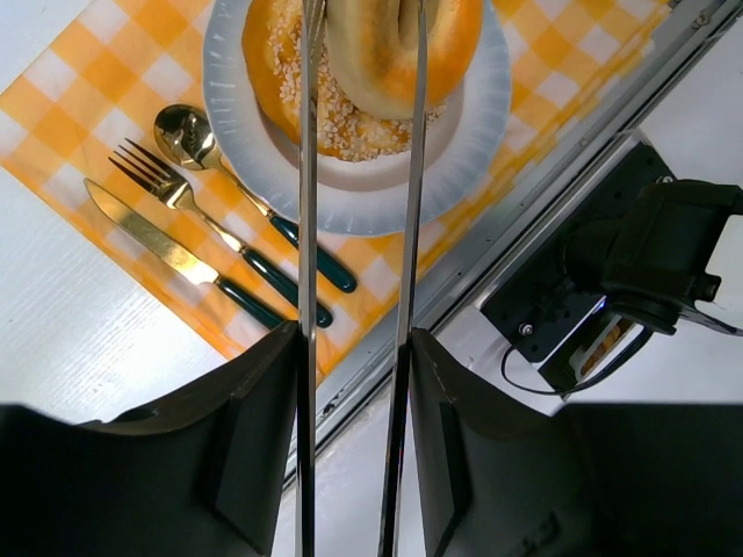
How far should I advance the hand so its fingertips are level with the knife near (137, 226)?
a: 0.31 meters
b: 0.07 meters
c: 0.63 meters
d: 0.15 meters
d: 0.15 meters
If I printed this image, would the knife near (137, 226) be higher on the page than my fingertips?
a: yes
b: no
a: yes
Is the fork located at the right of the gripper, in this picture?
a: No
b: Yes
a: No
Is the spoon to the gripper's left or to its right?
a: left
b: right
a: left
